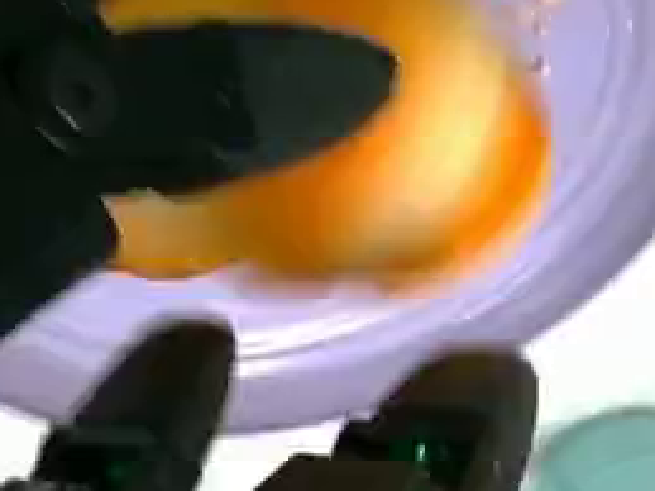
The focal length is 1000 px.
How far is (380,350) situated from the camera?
278 mm

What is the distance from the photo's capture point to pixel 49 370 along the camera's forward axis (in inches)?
9.61

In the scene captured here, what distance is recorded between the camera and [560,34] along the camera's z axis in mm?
224

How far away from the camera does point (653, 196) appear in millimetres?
255

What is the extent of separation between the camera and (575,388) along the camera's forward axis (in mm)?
373

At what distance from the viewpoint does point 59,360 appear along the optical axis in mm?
246

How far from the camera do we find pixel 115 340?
0.253m

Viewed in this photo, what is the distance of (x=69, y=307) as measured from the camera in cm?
24.2
